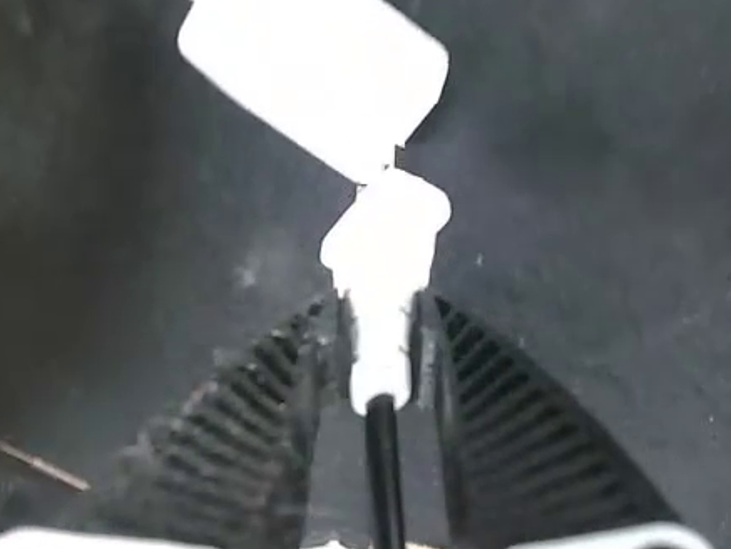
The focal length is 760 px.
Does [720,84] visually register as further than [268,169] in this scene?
No

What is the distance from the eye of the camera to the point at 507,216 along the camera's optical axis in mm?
183

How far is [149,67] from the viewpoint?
0.172 m

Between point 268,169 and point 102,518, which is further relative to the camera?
point 268,169

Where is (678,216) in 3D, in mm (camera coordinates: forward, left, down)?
(177, -75, -14)

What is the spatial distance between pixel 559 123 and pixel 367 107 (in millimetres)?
47

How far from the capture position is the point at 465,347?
0.114 metres

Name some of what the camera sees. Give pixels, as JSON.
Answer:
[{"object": "plug", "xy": [382, 248]}]

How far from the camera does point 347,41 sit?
14.5 cm

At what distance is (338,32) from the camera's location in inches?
5.71

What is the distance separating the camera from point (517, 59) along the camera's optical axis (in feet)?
0.521

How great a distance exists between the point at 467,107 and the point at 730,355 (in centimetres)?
10.1

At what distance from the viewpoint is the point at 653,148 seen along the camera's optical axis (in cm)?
16.7

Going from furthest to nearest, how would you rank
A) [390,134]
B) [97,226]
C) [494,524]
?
[97,226], [390,134], [494,524]

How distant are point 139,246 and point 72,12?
6.2 centimetres

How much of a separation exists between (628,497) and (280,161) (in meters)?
0.121

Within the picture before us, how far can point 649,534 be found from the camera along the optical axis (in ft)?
0.254

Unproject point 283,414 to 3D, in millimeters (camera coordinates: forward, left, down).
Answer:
(102, 11, 18)
